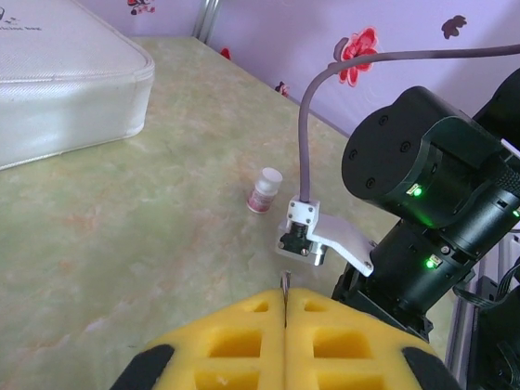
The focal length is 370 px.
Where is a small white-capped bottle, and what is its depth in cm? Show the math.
Location: (267, 184)
Edges: (254, 211), (275, 169)
Apparent size = sqrt((275 - 254)**2 + (211 - 169)**2) = 47 px
Real size ~ 5.6 cm
Depth = focal length * real size / apparent size = 370 * 5.6 / 47 = 44.1 cm
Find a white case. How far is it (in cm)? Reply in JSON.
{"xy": [68, 82], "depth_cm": 34.3}
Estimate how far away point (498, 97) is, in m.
0.237
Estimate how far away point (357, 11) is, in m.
0.708
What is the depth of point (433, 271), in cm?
22.9
